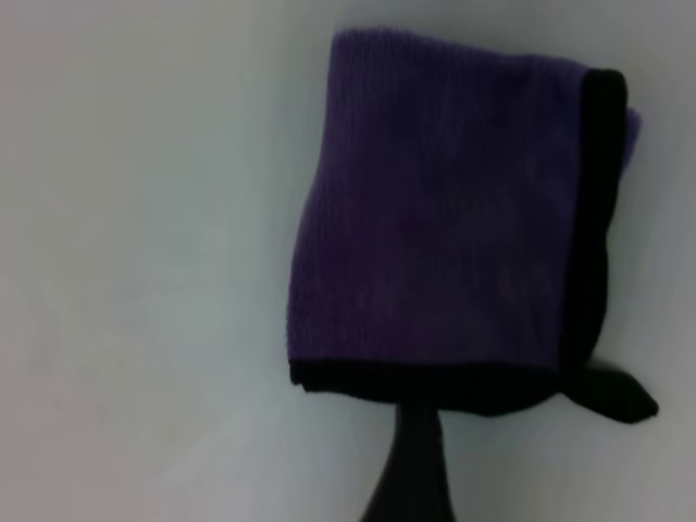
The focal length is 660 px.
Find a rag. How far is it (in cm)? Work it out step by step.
Position in the image: (445, 207)
Endpoints: (465, 410), (511, 55)
Size in the image = √((511 - 465)² + (410 - 55)²) = 358 px
Real size ≈ 12.4 cm
Depth = focal length · real size / size in the image = 660 · 12.4 / 358 = 22.9 cm
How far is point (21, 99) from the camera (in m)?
0.218
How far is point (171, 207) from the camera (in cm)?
22.8
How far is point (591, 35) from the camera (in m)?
0.231
